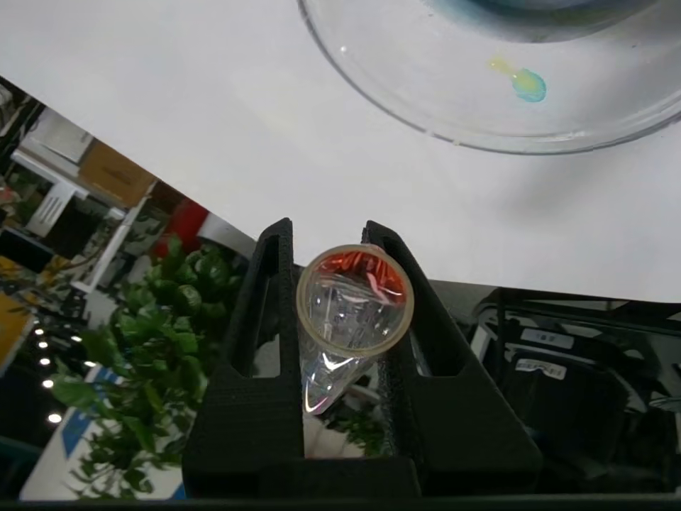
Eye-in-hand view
The container at x=412, y=93 vs point x=25, y=296, which is nearer the lens? Answer: The container at x=412, y=93
how far away is point x=0, y=439 from the camera in this shot
I need it in mm. A rough figure will do. Say it as you would aloud. Answer: Three thousand five hundred fifty-five millimetres
Please report the distance between the lens and point x=125, y=24. I need it in mm. A rough figure will do. Say it as you would aloud. Answer: Two hundred thirty-four millimetres
Point x=430, y=155 and point x=138, y=322: which is further from the camera? Answer: Point x=138, y=322
